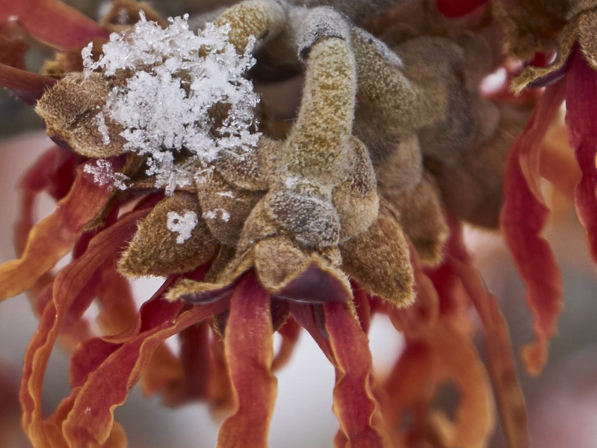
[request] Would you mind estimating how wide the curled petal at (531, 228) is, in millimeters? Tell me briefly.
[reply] roughly 2 mm
